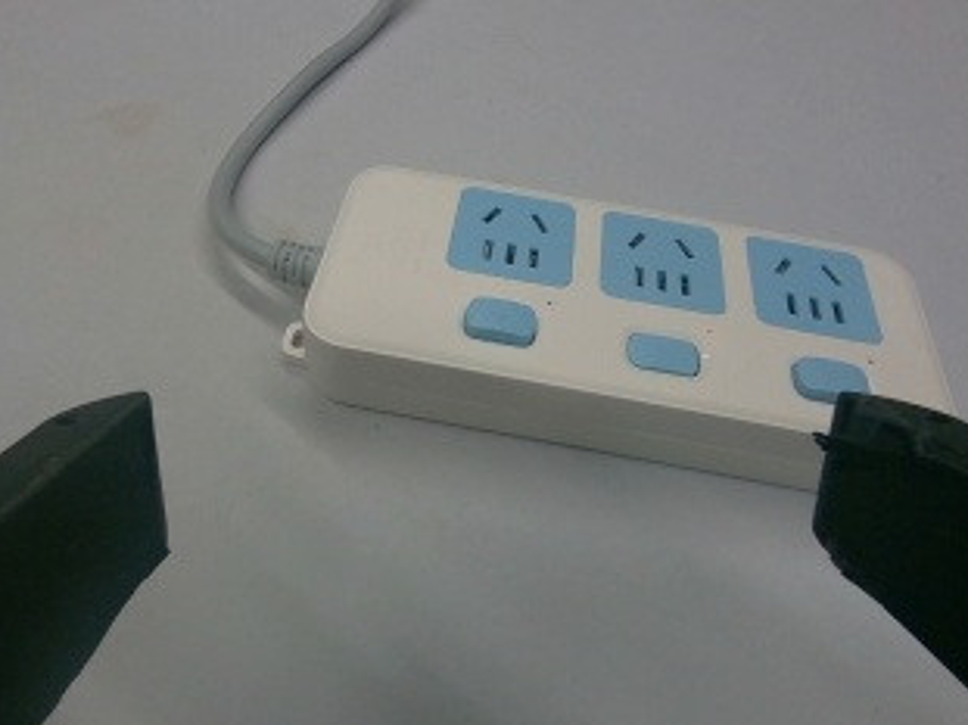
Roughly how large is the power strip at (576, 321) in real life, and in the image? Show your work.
Real size ~ 16.6 cm
Edge pixels: (318, 274), (949, 390)
Size in the image = sqrt((949 - 318)**2 + (390 - 274)**2) = 642 px
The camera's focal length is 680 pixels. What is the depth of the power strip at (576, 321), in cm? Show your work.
Distance = focal length * real size / size in the image = 680 * 16.6 / 642 = 17.6 cm
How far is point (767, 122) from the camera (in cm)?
28.5
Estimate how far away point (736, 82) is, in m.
0.301
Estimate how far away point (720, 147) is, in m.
0.273
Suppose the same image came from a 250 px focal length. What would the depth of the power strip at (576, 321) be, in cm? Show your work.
Distance = focal length * real size / size in the image = 250 * 16.6 / 642 = 6.5 cm
